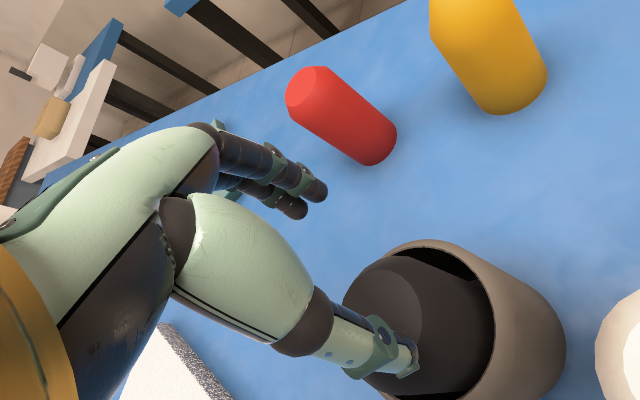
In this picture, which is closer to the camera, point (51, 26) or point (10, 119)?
point (51, 26)

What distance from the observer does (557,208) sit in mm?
253

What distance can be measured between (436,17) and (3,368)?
0.864 ft

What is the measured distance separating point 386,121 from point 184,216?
310mm

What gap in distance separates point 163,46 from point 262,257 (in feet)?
9.59

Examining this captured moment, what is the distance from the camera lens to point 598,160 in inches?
9.66

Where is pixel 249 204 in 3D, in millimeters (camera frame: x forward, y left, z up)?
(510, 97, -6)

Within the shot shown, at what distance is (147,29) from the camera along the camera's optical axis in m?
2.42

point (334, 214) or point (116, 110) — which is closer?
point (334, 214)

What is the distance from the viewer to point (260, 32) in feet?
7.36

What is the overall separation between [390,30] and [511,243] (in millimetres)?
286

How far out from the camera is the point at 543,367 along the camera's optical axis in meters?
0.19

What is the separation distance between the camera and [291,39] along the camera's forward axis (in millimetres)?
2151

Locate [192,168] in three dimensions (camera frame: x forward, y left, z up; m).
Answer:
(0.091, 0.031, 0.008)

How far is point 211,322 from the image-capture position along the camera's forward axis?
48.1 centimetres

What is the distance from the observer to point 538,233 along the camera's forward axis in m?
0.26

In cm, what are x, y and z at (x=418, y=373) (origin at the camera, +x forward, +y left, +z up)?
(14.0, -3.7, -6.6)

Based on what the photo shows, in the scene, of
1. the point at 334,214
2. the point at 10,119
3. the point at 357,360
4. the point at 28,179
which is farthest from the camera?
the point at 10,119

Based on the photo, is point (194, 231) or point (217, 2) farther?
point (217, 2)

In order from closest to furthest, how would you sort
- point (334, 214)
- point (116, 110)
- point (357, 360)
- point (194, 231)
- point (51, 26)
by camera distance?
1. point (194, 231)
2. point (357, 360)
3. point (334, 214)
4. point (51, 26)
5. point (116, 110)

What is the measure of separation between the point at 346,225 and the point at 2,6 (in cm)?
355.0

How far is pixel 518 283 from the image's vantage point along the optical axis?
0.20 meters

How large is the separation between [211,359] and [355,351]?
41.4 cm
